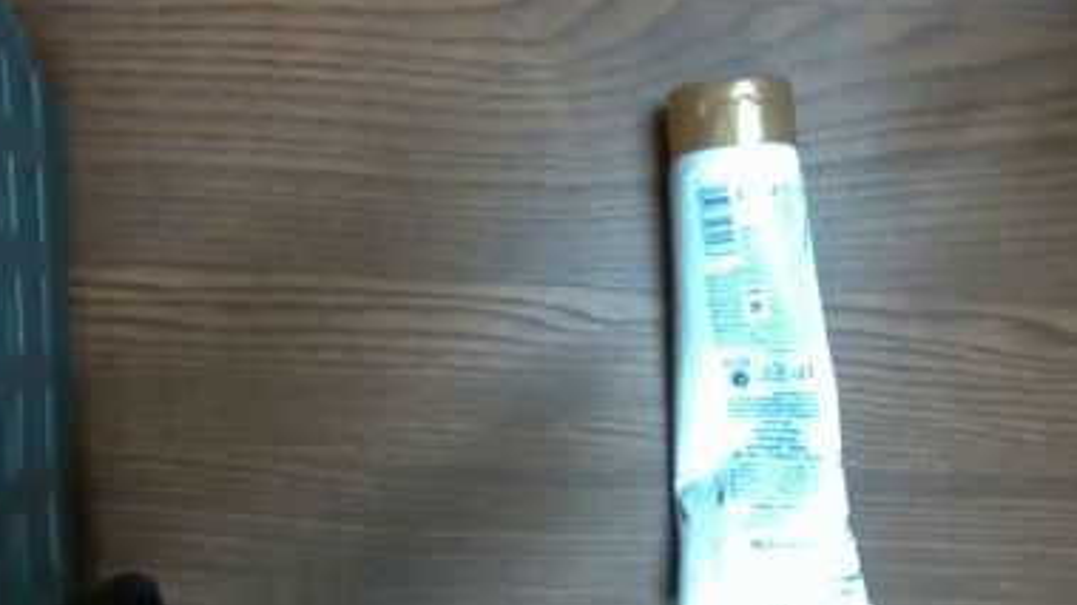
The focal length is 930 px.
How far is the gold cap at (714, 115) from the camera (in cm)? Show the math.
Physical size ≈ 4.6 cm
Edge pixels: (670, 120), (794, 108)
Size in the image = √((794 - 670)² + (120 - 108)²) = 125 px
Depth = focal length · physical size / size in the image = 930 · 4.6 / 125 = 34.2 cm
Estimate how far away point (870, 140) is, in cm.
38.3
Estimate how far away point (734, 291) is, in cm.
33.2
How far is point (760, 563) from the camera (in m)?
0.340
